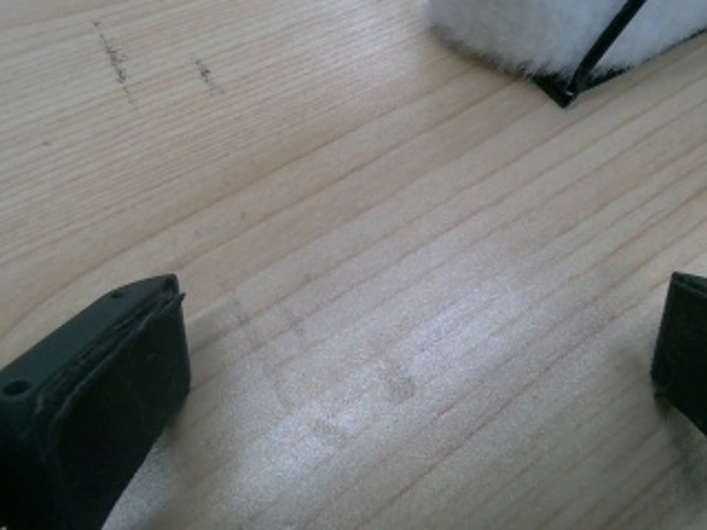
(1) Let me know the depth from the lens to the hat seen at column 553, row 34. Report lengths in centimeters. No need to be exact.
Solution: 12 centimeters.
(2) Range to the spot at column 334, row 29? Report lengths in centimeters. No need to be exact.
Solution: 14 centimeters.
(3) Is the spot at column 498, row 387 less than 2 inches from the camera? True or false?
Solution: False.
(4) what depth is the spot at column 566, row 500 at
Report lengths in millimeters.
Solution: 88 millimeters.
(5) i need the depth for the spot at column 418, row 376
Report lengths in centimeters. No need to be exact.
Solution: 10 centimeters.
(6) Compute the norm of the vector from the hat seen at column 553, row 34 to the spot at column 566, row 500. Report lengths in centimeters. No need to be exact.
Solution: 11 centimeters.
